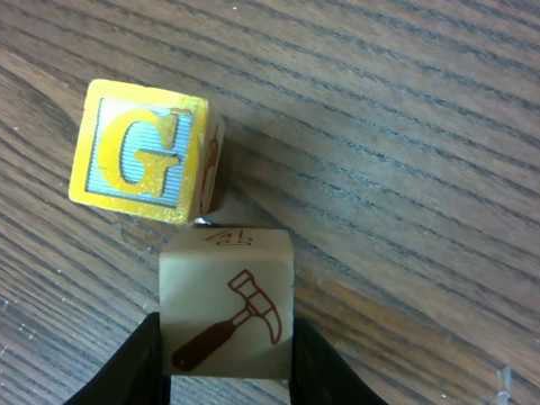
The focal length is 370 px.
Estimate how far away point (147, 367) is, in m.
0.068
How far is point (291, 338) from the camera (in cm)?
8.2
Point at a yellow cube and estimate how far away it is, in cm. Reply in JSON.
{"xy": [150, 128], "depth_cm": 8.4}
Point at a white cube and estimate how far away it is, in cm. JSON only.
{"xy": [225, 266], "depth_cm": 8.1}
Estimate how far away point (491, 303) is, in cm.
10.8
